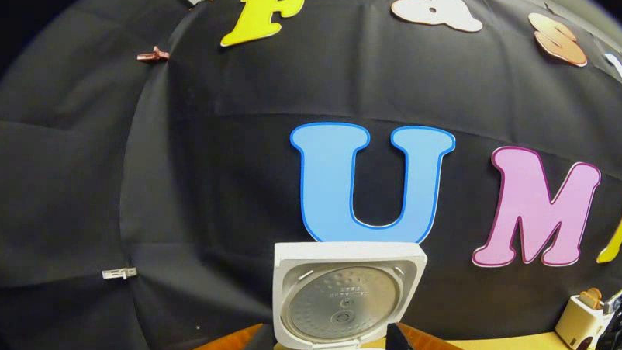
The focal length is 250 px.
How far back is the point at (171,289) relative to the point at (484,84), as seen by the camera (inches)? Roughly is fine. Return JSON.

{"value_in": 7}

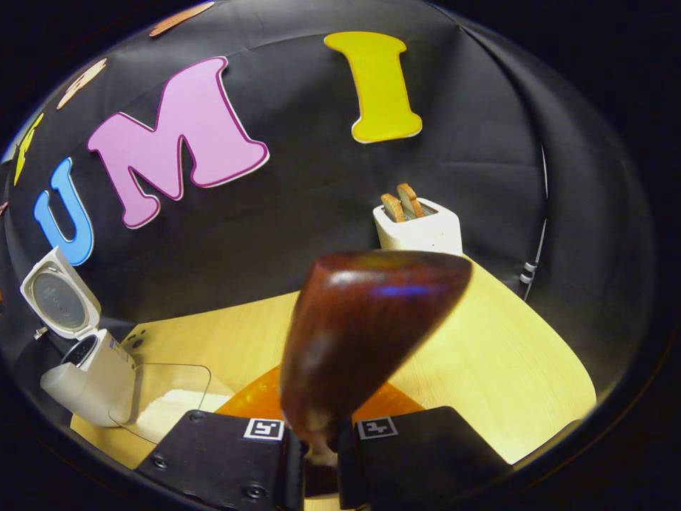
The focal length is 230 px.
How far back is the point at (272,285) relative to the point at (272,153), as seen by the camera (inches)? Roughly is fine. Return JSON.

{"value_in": 7}

